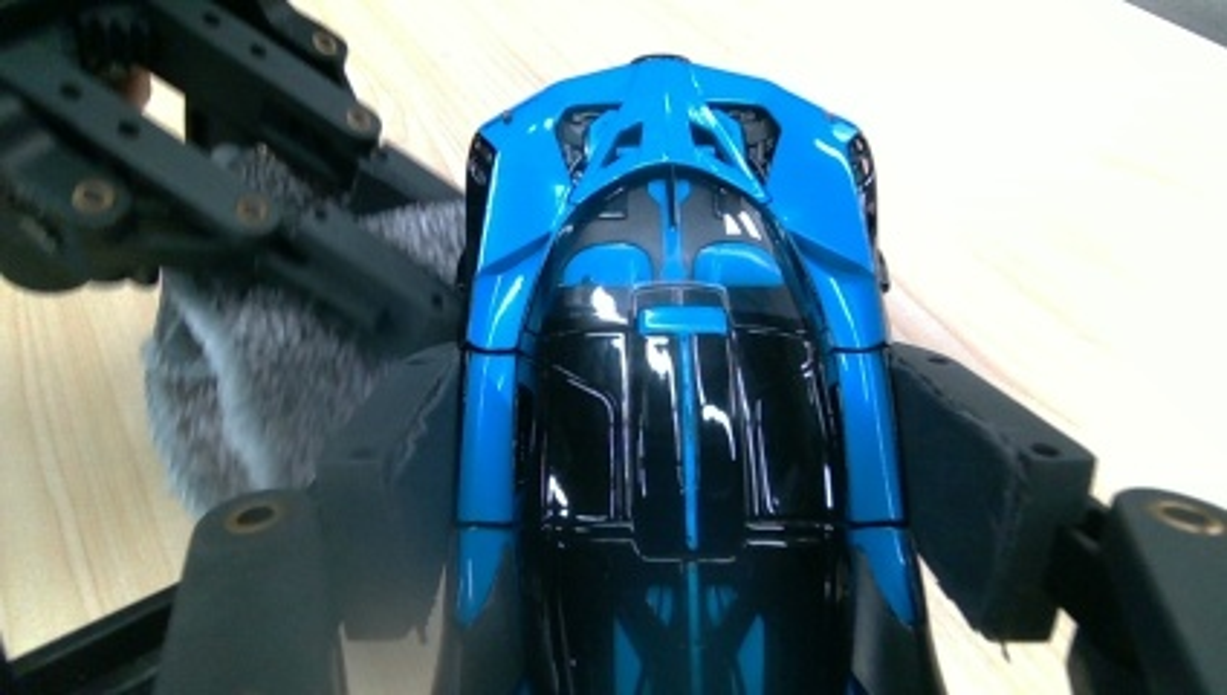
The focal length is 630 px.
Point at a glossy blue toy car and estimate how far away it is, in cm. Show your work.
Location: (687, 557)
Opposite edges: (467, 373), (886, 373)
Apparent size = 886 - 467 = 419 px
Physical size: about 5.4 cm
Depth = focal length * physical size / apparent size = 630 * 5.4 / 419 = 8.1 cm
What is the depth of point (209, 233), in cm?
10.8
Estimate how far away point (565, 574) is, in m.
0.08
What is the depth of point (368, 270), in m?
0.12
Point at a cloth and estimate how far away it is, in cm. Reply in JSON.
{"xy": [261, 375], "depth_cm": 11.5}
